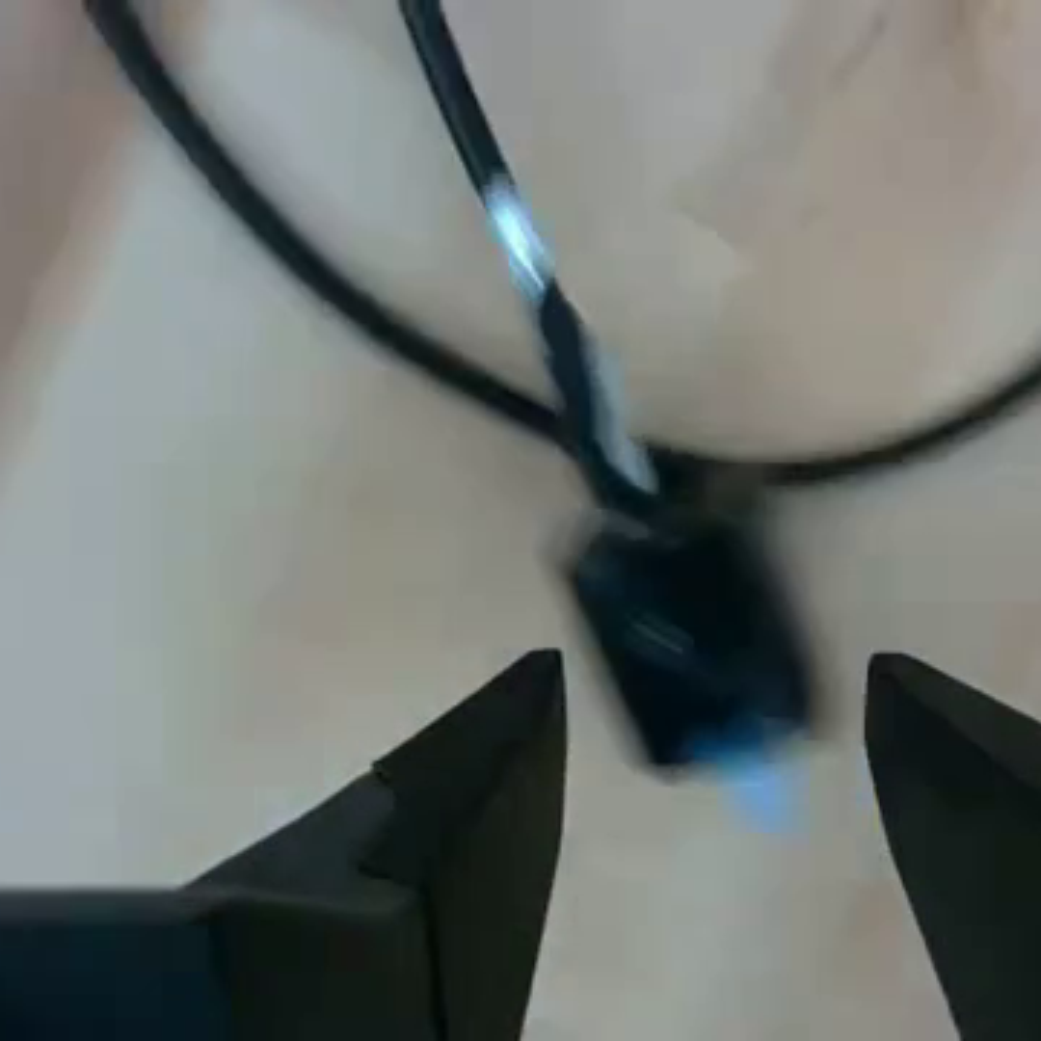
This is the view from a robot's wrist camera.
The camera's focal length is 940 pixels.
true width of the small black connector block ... 3.4 cm.
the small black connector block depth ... 15.2 cm.
